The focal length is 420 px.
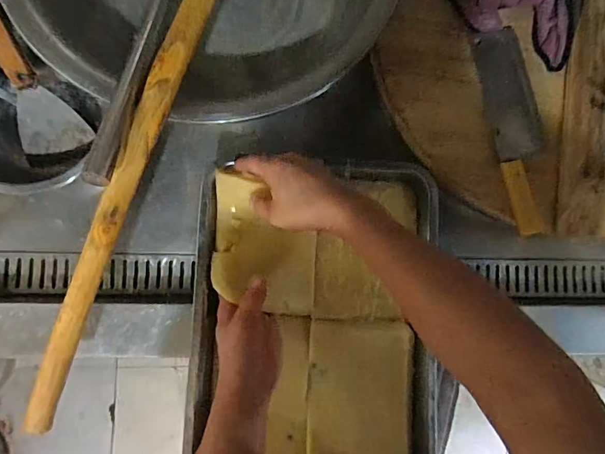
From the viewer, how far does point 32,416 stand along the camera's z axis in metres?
0.420

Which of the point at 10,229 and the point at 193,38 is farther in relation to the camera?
the point at 10,229

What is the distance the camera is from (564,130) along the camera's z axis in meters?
0.516

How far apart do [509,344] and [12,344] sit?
0.566 metres

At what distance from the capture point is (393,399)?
0.512 m

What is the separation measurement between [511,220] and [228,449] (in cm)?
40.8

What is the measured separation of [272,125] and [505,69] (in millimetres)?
323

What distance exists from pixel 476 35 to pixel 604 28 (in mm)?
155

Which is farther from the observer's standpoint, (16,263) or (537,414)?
(16,263)

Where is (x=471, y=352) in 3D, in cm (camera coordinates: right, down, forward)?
(13.2, 9.7, 32.6)

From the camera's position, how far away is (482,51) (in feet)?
1.724

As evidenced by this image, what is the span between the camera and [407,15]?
522 mm

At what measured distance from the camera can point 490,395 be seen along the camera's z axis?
31.7 centimetres

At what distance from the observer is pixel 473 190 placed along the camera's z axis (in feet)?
1.731

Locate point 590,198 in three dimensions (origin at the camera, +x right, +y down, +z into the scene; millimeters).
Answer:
(358, -36, 497)

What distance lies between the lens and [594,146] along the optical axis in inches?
19.00

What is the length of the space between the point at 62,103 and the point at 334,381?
0.494m

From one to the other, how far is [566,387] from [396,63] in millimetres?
401

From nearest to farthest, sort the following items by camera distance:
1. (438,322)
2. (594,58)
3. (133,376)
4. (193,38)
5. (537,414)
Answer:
(537,414)
(438,322)
(193,38)
(594,58)
(133,376)

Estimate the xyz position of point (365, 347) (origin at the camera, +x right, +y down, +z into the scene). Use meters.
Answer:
(0.079, 0.147, 0.520)

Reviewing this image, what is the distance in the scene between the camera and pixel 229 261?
487mm

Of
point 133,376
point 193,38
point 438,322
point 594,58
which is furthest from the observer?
point 133,376
